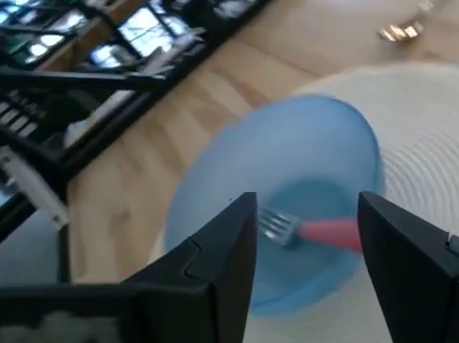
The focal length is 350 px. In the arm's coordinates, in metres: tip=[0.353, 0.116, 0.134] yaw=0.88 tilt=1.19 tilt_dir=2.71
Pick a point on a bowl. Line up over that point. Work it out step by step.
Bowl: at (271, 161)
Where the gripper would land: (438, 332)
Gap right in the picture ≈ -0.096 m
Gap up in the picture ≈ 0.152 m
Picture right, in the arm's axes = (cos(yaw), sin(yaw)) = (cos(0.88), sin(0.88)) = (0.637, 0.771)
Picture up, in the arm's axes = (-sin(yaw), cos(yaw)) = (-0.771, 0.637)
Move = gap right * picture right + gap up * picture up = -0.096 * (0.637, 0.771) + 0.152 * (-0.771, 0.637) = (-0.178, 0.023) m
Goal = tip + move = (0.353, 0.116) + (-0.178, 0.023) = (0.175, 0.139) m
Distance to move = sqrt((-0.178)^2 + 0.023^2) = 0.179 m
Lined up to begin with (within 0.02 m)? 0.179 >= 0.02, so no
